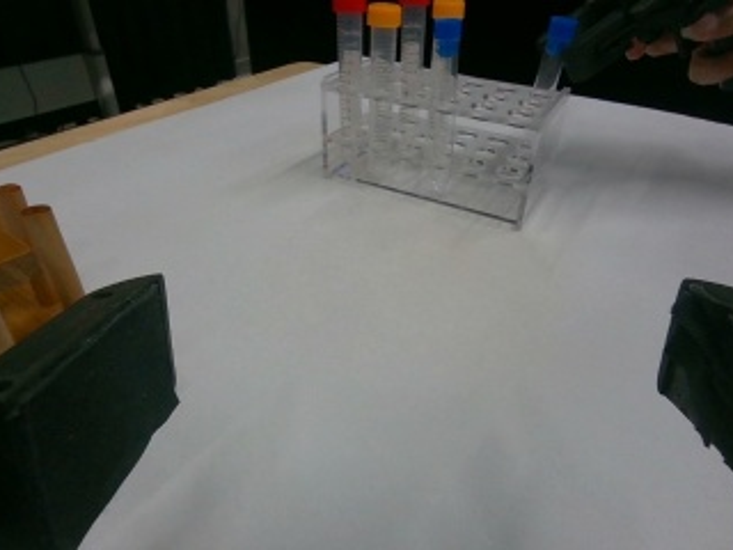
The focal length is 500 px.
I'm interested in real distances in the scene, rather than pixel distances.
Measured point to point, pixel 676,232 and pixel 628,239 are 0.038 meters apart.
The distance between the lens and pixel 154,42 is 2.237 meters.
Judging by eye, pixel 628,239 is 0.321 meters from the camera.
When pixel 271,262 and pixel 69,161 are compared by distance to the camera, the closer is pixel 271,262.
